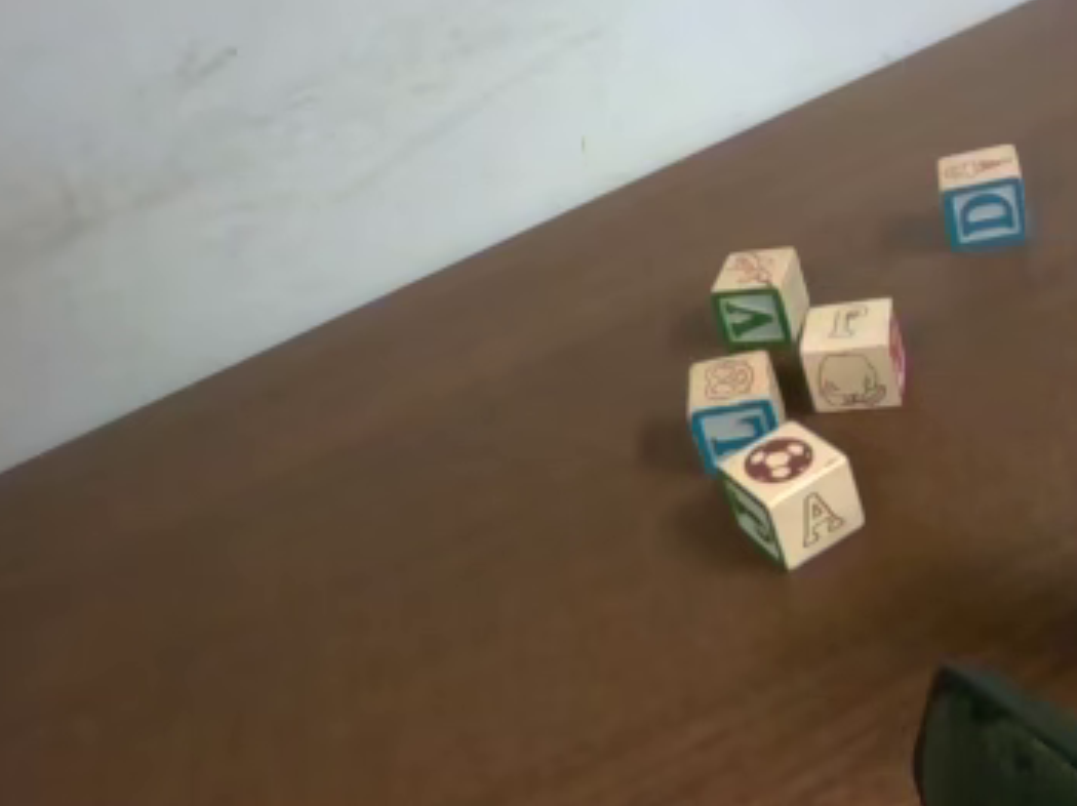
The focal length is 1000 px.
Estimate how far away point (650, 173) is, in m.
0.63
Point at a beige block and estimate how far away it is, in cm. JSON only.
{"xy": [853, 352], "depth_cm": 35.2}
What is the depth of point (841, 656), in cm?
28.7
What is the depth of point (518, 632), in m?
0.35
